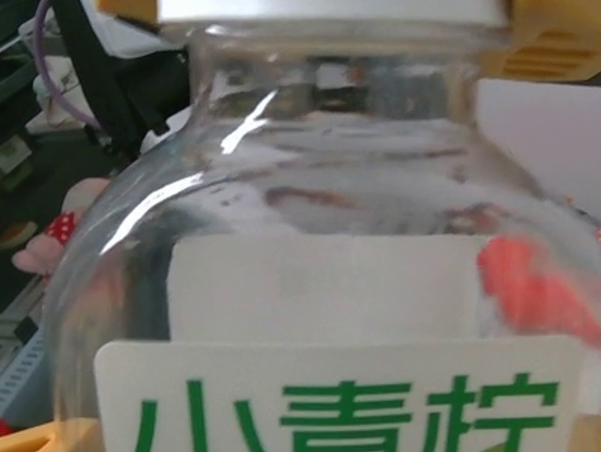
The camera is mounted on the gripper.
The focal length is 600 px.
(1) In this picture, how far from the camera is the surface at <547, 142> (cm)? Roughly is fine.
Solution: 68
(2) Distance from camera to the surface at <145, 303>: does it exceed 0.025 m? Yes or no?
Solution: Yes.
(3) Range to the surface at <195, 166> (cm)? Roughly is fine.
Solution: 6
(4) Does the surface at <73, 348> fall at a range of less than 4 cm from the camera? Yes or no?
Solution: No.
